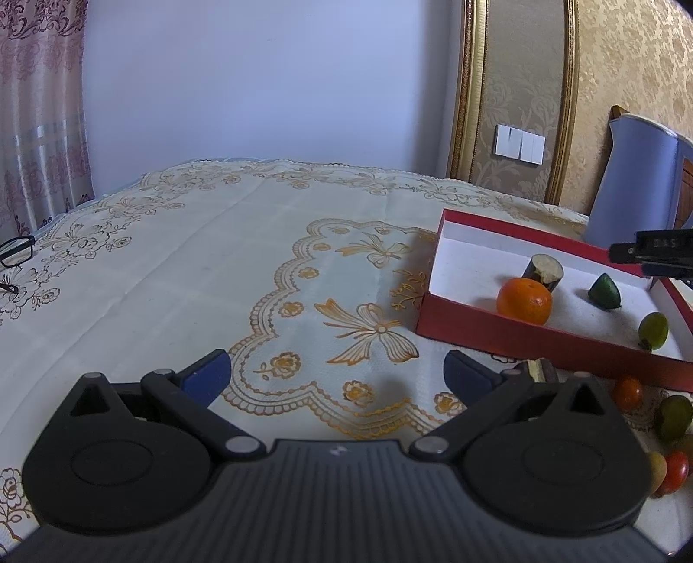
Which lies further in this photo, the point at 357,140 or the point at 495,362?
the point at 357,140

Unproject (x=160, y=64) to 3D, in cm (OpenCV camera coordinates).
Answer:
(-55.8, -65.7, 73.7)

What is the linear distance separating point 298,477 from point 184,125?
41.36 inches

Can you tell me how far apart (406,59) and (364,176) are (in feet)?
1.59

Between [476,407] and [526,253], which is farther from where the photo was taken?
[526,253]

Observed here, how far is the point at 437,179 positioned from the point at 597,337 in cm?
47.1

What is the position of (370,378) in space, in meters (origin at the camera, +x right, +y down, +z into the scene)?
(0.018, 0.060, 0.179)

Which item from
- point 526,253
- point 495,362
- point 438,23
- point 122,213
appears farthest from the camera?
point 438,23

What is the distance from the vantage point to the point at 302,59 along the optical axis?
0.77 metres

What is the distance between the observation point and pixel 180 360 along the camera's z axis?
0.18m

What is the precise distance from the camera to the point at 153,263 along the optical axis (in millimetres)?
275

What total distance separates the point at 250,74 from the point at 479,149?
0.69m

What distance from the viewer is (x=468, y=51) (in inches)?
25.60

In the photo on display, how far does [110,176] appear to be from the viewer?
90.5cm

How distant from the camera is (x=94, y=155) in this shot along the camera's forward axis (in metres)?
0.86

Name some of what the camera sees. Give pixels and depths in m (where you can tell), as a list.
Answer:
- dark cut cylinder (543, 272): 0.238 m
- green grape (653, 331)
- avocado (605, 292): 0.234 m
- bench (259, 269): 0.278 m

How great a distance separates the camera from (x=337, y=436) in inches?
5.69

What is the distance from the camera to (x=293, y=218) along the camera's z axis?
38.4 cm
